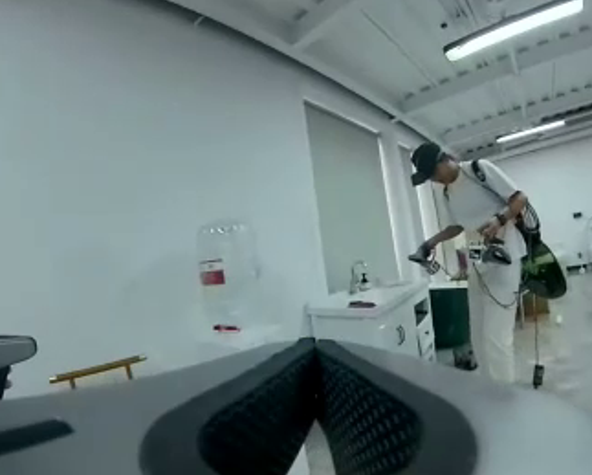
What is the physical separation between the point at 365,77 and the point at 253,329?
281.6 cm

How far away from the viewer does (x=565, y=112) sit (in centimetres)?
301.4

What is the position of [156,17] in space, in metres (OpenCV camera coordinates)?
(-0.916, -1.355, 1.350)

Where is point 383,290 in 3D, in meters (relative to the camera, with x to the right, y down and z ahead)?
(0.697, 0.434, 2.147)

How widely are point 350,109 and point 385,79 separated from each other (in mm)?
595

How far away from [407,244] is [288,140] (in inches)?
85.07

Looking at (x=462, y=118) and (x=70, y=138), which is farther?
(x=462, y=118)

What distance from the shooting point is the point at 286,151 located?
1.99 metres

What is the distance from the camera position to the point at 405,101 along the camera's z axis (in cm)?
323.0

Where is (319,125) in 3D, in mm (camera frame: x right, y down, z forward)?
(228, -1106, 2592)

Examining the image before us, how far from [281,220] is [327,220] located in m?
0.68

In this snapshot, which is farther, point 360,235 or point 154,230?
point 360,235

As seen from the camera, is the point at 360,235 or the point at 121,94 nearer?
the point at 121,94

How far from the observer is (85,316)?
1.03 m

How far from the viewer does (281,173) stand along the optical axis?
1.92 meters

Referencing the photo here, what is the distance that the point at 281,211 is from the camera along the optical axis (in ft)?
6.13

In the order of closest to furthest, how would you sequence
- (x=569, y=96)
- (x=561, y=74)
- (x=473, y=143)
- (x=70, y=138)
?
1. (x=70, y=138)
2. (x=561, y=74)
3. (x=569, y=96)
4. (x=473, y=143)

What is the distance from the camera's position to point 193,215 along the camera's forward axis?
1439 mm

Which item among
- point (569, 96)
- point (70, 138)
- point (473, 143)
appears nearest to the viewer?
point (70, 138)

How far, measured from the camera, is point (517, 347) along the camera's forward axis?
2119 millimetres

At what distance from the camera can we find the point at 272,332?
1182 mm

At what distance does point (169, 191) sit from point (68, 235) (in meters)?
0.52

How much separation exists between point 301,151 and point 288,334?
134.9 centimetres
